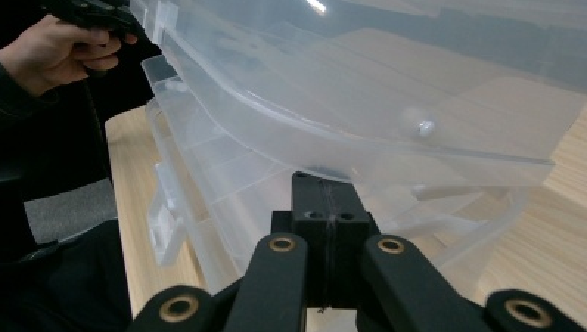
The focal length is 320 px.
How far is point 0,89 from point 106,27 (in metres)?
0.153

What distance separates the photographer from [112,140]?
1.685 feet

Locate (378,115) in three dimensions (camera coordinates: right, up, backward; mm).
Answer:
(34, 20, -128)

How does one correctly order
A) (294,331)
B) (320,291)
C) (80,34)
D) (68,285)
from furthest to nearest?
(68,285) → (80,34) → (320,291) → (294,331)

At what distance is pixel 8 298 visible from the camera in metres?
0.355

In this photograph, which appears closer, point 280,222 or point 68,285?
point 280,222

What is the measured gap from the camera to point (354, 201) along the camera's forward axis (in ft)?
0.292

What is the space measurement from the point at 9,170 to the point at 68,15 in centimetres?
23.0

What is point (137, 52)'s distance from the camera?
974 millimetres

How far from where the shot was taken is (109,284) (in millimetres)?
381

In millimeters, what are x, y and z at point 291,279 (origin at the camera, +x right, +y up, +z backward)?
(0, -22, -61)

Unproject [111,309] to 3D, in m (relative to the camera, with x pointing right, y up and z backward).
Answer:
(-0.210, -0.165, -0.360)

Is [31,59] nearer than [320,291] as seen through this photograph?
No

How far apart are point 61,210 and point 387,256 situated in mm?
1806

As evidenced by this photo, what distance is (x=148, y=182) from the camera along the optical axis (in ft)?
1.347

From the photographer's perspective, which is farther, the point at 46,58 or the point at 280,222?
the point at 46,58

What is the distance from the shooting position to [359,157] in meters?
0.103

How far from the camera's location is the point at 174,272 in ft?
0.966

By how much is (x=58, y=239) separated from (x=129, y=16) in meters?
1.376

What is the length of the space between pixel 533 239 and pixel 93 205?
165.3cm

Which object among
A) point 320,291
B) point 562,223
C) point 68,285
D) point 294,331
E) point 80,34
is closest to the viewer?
point 294,331

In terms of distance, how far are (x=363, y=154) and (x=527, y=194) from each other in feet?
0.941

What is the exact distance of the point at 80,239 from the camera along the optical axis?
0.433 m
